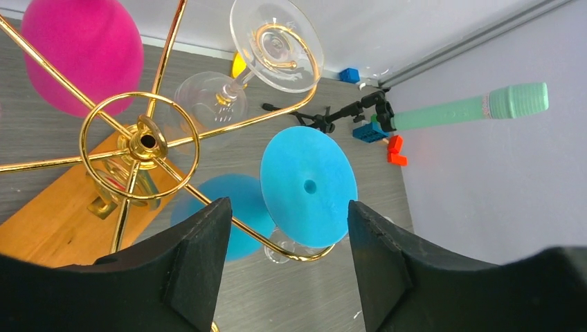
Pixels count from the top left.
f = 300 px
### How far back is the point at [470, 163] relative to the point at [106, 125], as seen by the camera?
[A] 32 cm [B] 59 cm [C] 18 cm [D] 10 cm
[A] 32 cm

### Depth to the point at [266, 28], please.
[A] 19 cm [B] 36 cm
[A] 19 cm

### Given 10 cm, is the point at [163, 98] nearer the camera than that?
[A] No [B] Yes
[A] No

